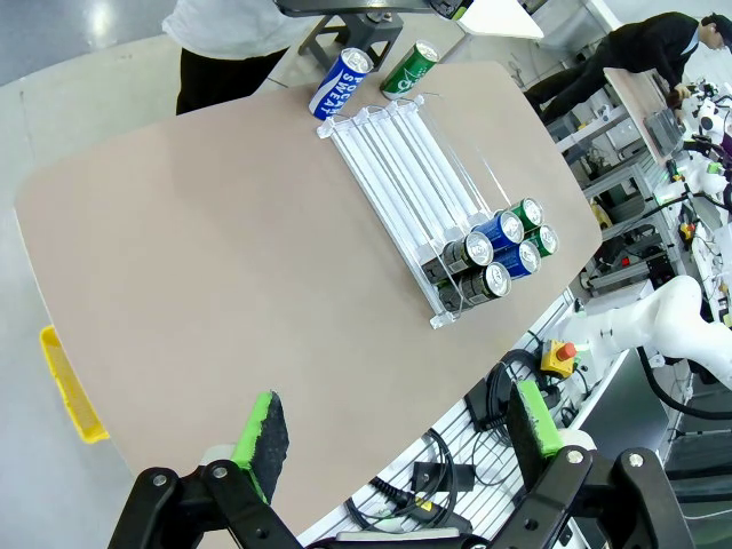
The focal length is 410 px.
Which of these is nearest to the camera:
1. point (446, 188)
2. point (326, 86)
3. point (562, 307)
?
point (326, 86)

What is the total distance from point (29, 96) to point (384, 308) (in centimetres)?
169.1

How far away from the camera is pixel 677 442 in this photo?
114.47 inches

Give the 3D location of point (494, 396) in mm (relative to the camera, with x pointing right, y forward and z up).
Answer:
(284, 855, -255)

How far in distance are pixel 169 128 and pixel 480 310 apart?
593 mm

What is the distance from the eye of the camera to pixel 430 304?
66.7 cm

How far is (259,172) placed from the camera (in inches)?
22.98

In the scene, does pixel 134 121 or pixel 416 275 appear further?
pixel 134 121

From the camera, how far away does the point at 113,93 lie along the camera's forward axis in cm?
135.8

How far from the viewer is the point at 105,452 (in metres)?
1.07

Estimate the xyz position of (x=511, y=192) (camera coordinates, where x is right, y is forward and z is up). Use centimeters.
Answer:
(32.3, 86.3, 19.2)

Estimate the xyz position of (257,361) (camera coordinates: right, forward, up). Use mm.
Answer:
(-137, 514, -105)

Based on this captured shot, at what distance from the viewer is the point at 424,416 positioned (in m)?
0.61

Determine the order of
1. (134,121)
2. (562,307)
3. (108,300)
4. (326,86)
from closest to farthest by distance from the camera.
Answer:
1. (108,300)
2. (326,86)
3. (562,307)
4. (134,121)

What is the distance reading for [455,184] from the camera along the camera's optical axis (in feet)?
2.52

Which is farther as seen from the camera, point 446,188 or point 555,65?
point 555,65

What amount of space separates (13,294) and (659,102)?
366.7cm

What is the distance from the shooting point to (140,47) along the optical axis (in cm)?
145.0

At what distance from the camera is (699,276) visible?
1898 millimetres

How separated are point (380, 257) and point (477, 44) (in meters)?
2.85

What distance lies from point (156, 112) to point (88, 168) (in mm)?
1198

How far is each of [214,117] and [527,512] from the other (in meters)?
0.64

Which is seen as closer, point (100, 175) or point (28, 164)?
point (100, 175)
